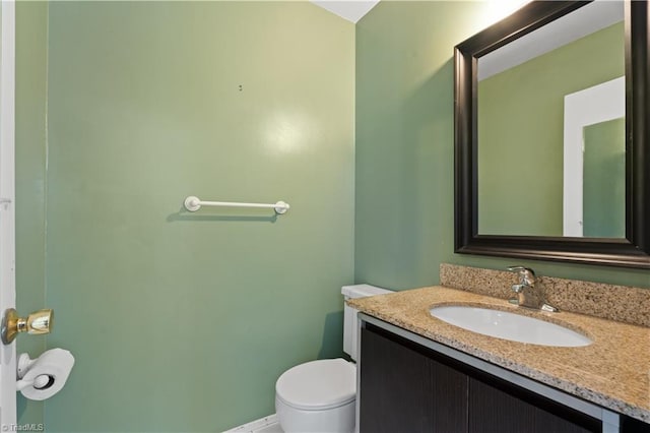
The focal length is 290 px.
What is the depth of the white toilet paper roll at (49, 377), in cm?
81.4
